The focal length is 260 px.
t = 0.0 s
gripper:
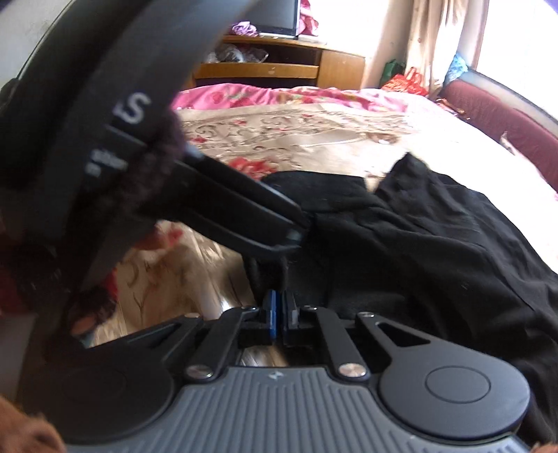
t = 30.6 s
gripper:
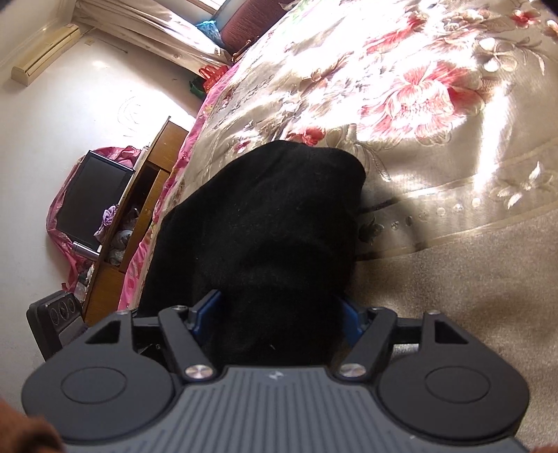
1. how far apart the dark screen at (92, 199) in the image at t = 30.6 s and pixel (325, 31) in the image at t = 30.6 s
Roughly 163.3 cm.
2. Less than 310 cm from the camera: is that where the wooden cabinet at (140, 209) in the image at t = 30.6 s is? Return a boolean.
True
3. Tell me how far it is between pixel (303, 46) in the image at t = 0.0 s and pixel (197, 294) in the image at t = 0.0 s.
They're about 128.7 cm apart.
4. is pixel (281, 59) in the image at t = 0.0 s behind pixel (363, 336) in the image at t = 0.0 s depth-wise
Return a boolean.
True
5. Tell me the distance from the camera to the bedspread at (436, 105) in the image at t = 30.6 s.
That's 13.9 cm.
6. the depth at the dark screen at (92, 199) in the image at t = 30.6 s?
Looks like 136.9 cm.
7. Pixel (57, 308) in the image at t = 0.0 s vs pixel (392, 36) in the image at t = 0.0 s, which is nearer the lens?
Pixel (57, 308) in the image at t = 0.0 s.
